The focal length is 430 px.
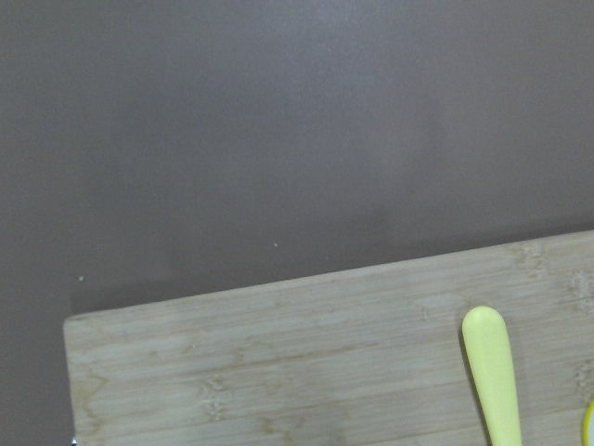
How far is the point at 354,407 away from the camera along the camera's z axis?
0.753 feet

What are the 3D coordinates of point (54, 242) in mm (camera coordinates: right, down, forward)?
(-139, 12, 244)

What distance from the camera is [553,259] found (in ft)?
0.773

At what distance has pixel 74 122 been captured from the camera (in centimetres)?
25.1

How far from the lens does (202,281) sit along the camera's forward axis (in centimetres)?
24.1

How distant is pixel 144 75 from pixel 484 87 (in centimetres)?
20.0

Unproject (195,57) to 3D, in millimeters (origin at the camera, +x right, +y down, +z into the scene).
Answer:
(-61, -97, 254)

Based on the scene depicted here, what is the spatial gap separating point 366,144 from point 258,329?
121 millimetres

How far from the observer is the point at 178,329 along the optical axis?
9.25 inches

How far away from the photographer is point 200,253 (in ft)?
0.797

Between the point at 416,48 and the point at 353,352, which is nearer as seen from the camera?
the point at 353,352

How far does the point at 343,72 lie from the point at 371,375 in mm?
172

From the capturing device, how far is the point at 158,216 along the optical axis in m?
0.245

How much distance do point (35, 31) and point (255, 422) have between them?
0.261 m

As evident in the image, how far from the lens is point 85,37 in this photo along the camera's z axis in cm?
25.6

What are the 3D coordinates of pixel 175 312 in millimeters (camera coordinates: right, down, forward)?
(-67, 50, 236)

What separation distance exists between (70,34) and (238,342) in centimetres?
20.7

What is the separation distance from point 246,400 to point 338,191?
12.4cm

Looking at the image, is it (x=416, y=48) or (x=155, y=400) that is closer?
(x=155, y=400)

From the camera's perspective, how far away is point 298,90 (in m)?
0.251
